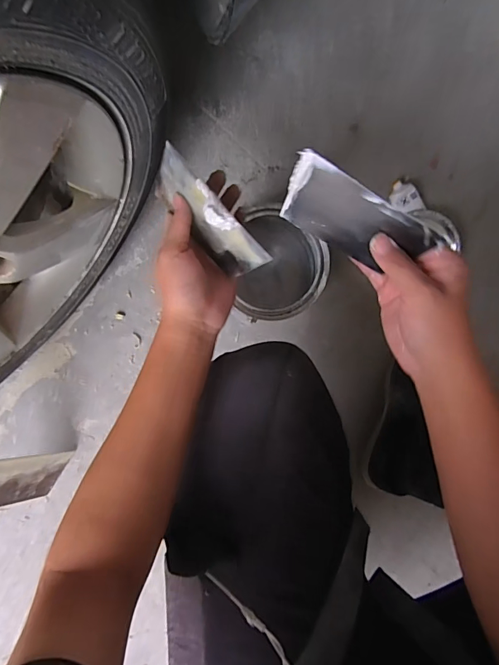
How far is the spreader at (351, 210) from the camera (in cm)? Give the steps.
Opposite edges: (298, 154), (436, 246)
True size: about 14.0 cm
Size in the image = sqrt((436 - 298)^2 + (246 - 154)^2) = 166 px
Focal length: about 410 px
Distance = focal length * true size / size in the image = 410 * 14.0 / 166 = 34.6 cm
